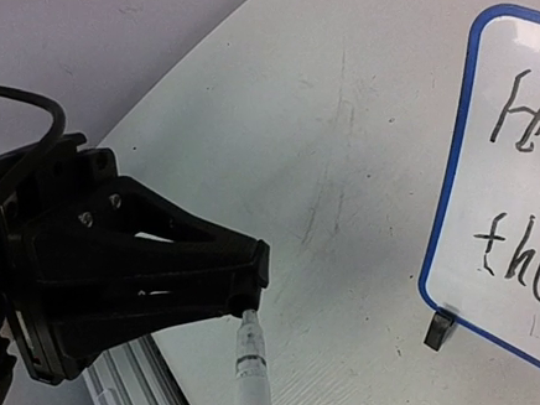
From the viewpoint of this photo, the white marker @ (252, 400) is 3.8 inches away.
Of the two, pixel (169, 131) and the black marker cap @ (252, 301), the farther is pixel (169, 131).
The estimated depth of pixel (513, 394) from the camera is 10.1 inches.
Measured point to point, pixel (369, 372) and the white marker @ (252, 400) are 9.8 inches apart.
